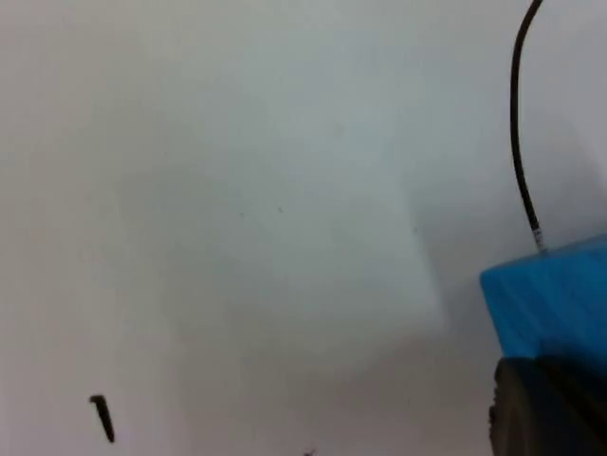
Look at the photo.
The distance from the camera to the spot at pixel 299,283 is 14cm.
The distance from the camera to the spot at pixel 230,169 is 15cm.
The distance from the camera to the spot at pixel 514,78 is 16cm.
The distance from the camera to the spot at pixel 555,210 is 16cm.
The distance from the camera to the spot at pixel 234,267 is 14cm.
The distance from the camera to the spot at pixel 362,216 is 15cm.
